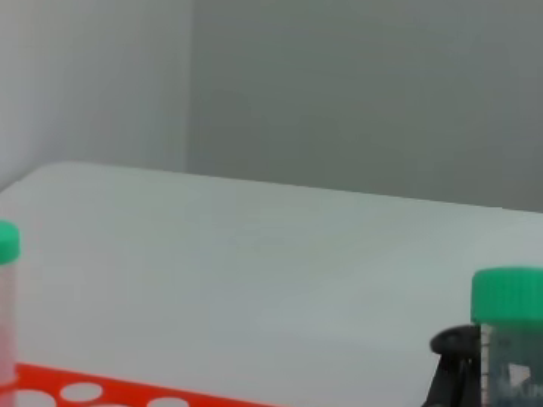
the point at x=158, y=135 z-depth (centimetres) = 105.7
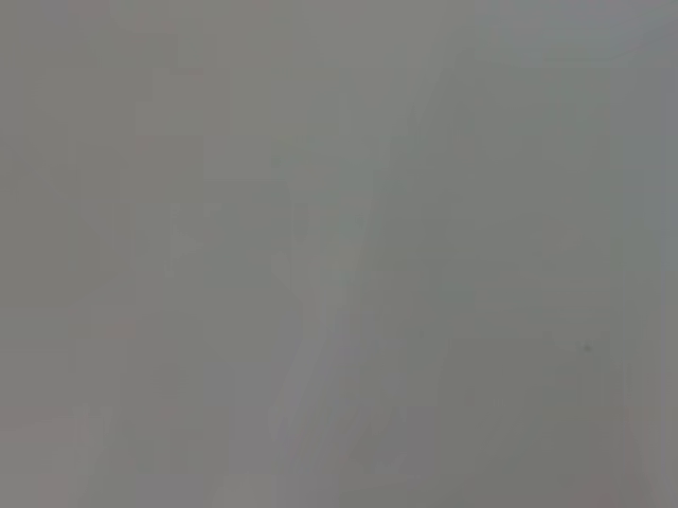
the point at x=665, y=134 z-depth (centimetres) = 51.2
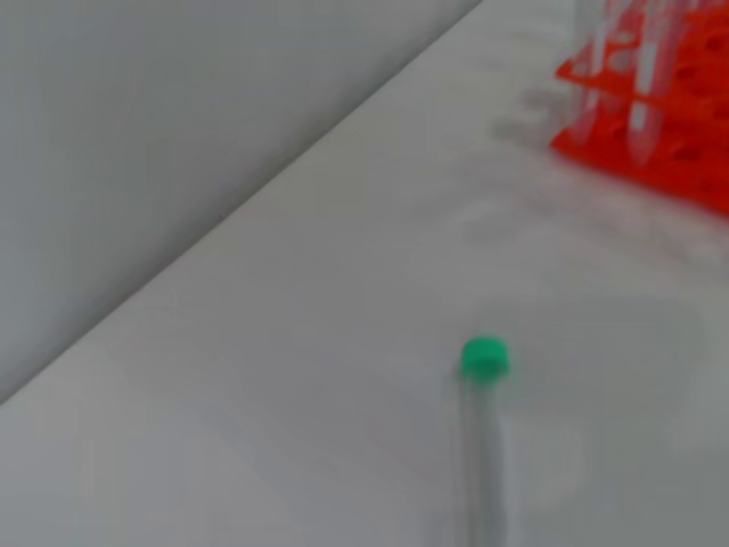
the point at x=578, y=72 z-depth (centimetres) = 37.9
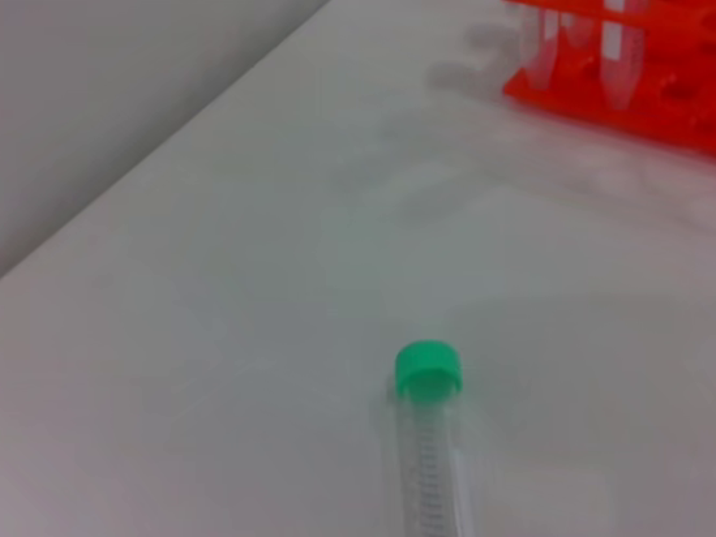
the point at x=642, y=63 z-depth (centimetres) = 35.1
